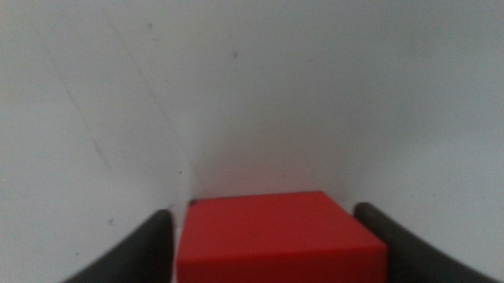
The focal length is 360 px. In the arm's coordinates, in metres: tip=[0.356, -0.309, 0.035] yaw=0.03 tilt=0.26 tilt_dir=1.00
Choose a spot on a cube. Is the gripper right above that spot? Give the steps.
Cube: pixel (280, 240)
Spot straight below the gripper: (263, 234)
Offset right in the image ~ 0.001 m
Offset up in the image ~ 0.008 m
Image right, in the arm's axes = (cos(yaw), sin(yaw)) = (cos(0.03), sin(0.03)) = (1.000, 0.030)
Image up, in the arm's axes = (-sin(yaw), cos(yaw)) = (-0.030, 1.000)
Move = offset right * image right + offset up * image up = 0.001 * (1.000, 0.030) + 0.008 * (-0.030, 1.000) = (0.001, 0.008) m
Goal = tip + move = (0.356, -0.309) + (0.001, 0.008) = (0.357, -0.301) m
Distance to move = sqrt(0.001**2 + 0.008**2) = 0.008 m
Lined up (within 0.02 m)? 0.008 < 0.02, so yes
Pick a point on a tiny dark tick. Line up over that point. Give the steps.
Tiny dark tick: pixel (180, 172)
Spot straight below the gripper: (263, 234)
Offset right in the image ~ -0.027 m
Offset up in the image ~ 0.019 m
Image right, in the arm's axes = (cos(yaw), sin(yaw)) = (cos(0.03), sin(0.03)) = (1.000, 0.030)
Image up, in the arm's axes = (-sin(yaw), cos(yaw)) = (-0.030, 1.000)
Move = offset right * image right + offset up * image up = -0.027 * (1.000, 0.030) + 0.019 * (-0.030, 1.000) = (-0.028, 0.018) m
Goal = tip + move = (0.356, -0.309) + (-0.028, 0.018) = (0.328, -0.291) m
Distance to move = sqrt((-0.028)**2 + 0.018**2) = 0.033 m
Lined up before moving (within 0.02 m)? 0.033 >= 0.02, so no
